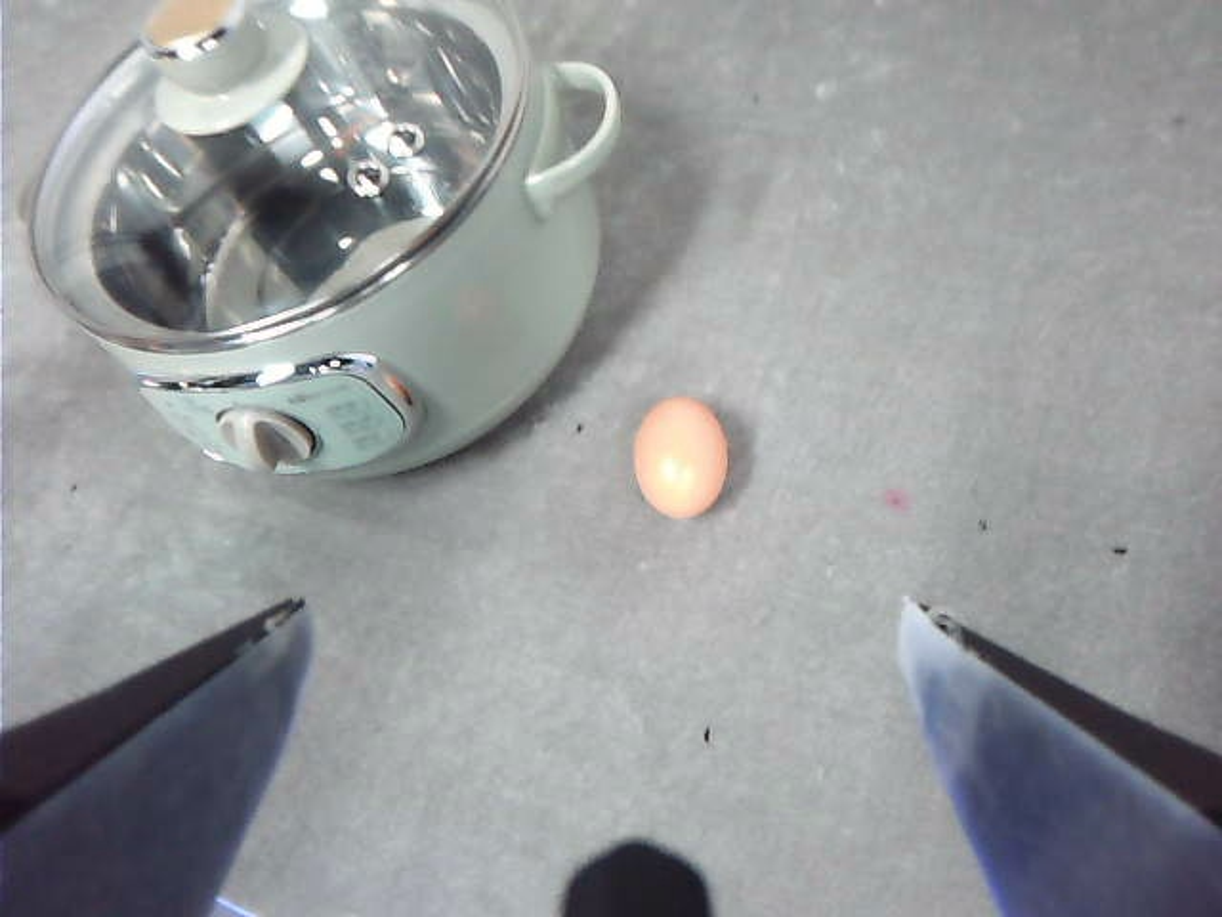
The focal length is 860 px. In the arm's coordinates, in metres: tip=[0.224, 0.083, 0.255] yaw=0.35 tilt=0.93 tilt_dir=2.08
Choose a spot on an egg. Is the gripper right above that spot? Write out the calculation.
Egg: at (680, 449)
Where the gripper would land: (745, 835)
Offset right in the picture ≈ -0.016 m
Offset up in the picture ≈ 0.149 m
Picture right, in the arm's axes = (cos(yaw), sin(yaw)) = (cos(0.35), sin(0.35)) = (0.939, 0.343)
Picture up, in the arm's axes = (-sin(yaw), cos(yaw)) = (-0.343, 0.939)
Move = offset right * picture right + offset up * picture up = -0.016 * (0.939, 0.343) + 0.149 * (-0.343, 0.939) = (-0.066, 0.134) m
New position = tip + move = (0.224, 0.083) + (-0.066, 0.134) = (0.158, 0.217) m
Length of the move = sqrt((-0.066)^2 + 0.134^2) = 0.149 m
Lined up (within 0.02 m)? 0.149 >= 0.02, so no
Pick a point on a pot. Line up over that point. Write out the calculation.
Pot: at (316, 214)
Where the gripper would land: (745, 835)
Offset right in the picture ≈ -0.208 m
Offset up in the picture ≈ 0.306 m
Picture right, in the arm's axes = (cos(yaw), sin(yaw)) = (cos(0.35), sin(0.35)) = (0.939, 0.343)
Picture up, in the arm's axes = (-sin(yaw), cos(yaw)) = (-0.343, 0.939)
Move = offset right * picture right + offset up * picture up = -0.208 * (0.939, 0.343) + 0.306 * (-0.343, 0.939) = (-0.300, 0.216) m
New position = tip + move = (0.224, 0.083) + (-0.300, 0.216) = (-0.076, 0.299) m
Length of the move = sqrt((-0.300)^2 + 0.216^2) = 0.370 m
Lined up already (within 0.02 m)? 0.370 >= 0.02, so no
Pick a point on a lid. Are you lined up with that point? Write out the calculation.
Lid: at (270, 157)
Where the gripper would land: (745, 835)
Offset right in the picture ≈ -0.217 m
Offset up in the picture ≈ 0.313 m
Picture right, in the arm's axes = (cos(yaw), sin(yaw)) = (cos(0.35), sin(0.35)) = (0.939, 0.343)
Picture up, in the arm's axes = (-sin(yaw), cos(yaw)) = (-0.343, 0.939)
Move = offset right * picture right + offset up * picture up = -0.217 * (0.939, 0.343) + 0.313 * (-0.343, 0.939) = (-0.311, 0.219) m
New position = tip + move = (0.224, 0.083) + (-0.311, 0.219) = (-0.087, 0.302) m
Length of the move = sqrt((-0.311)^2 + 0.219^2) = 0.380 m
Lined up (within 0.02 m)? 0.380 >= 0.02, so no
